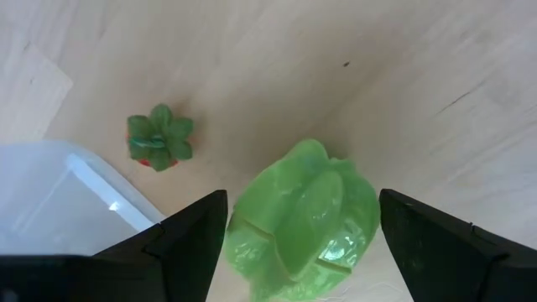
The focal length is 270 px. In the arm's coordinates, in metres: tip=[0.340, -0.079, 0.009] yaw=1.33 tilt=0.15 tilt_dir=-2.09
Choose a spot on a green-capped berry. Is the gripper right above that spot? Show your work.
Green-capped berry: at (159, 139)
Going straight down, the gripper lands at: (296, 201)
Offset right in the image ≈ -0.062 m
Offset up in the image ≈ 0.021 m
Image right, in the arm's axes = (cos(yaw), sin(yaw)) = (cos(1.33), sin(1.33)) = (0.238, 0.971)
Image up, in the arm's axes = (-sin(yaw), cos(yaw)) = (-0.971, 0.238)
Move = offset right × image right + offset up × image up = -0.062 × (0.238, 0.971) + 0.021 × (-0.971, 0.238) = (-0.035, -0.055) m
New position = tip + move = (0.340, -0.079) + (-0.035, -0.055) = (0.305, -0.134) m
Length of the move = √((-0.035)² + (-0.055)²) = 0.065 m
Lined up (within 0.02 m)? 0.065 ≥ 0.02, so no
